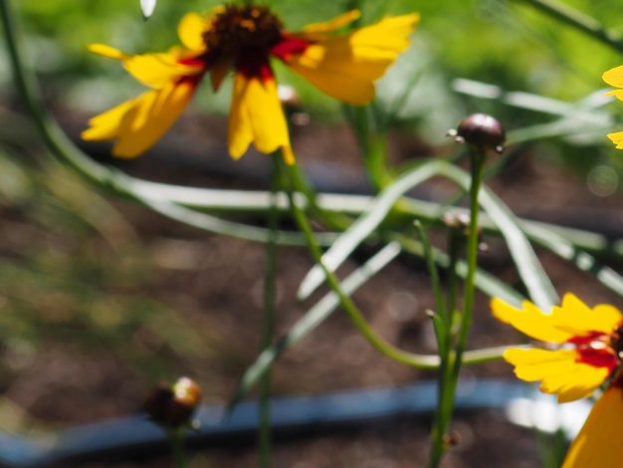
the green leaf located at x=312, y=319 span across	0.2 centimetres.
